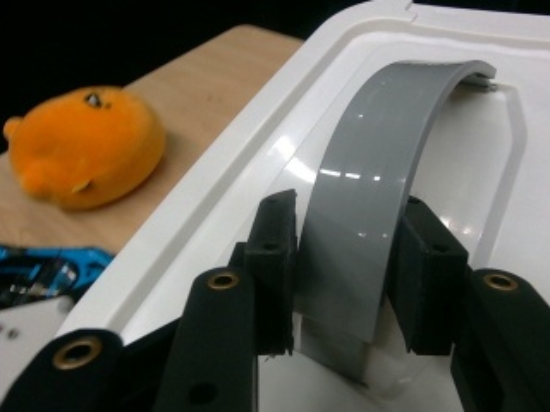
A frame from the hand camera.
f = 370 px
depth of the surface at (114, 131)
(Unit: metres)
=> 0.362
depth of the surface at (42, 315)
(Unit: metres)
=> 0.197
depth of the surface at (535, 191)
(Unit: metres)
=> 0.148
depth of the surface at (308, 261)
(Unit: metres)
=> 0.096
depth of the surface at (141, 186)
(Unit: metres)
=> 0.424
